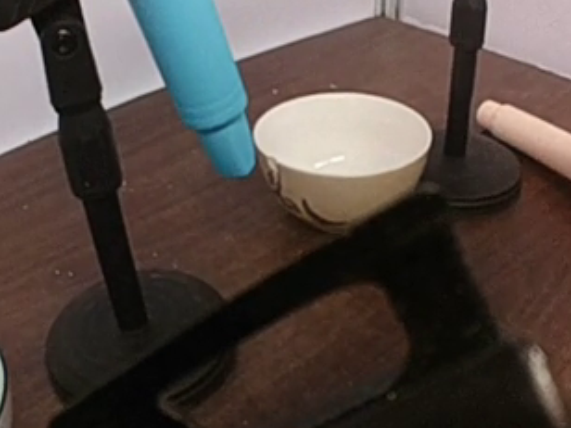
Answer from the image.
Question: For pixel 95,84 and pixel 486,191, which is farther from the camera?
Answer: pixel 486,191

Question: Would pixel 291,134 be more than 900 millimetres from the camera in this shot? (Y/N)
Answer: N

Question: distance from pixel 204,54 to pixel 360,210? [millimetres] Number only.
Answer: 169

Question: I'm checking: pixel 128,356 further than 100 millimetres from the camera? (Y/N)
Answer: Y

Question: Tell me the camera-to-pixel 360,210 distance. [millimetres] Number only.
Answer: 386

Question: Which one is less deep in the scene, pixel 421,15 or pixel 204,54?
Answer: pixel 204,54

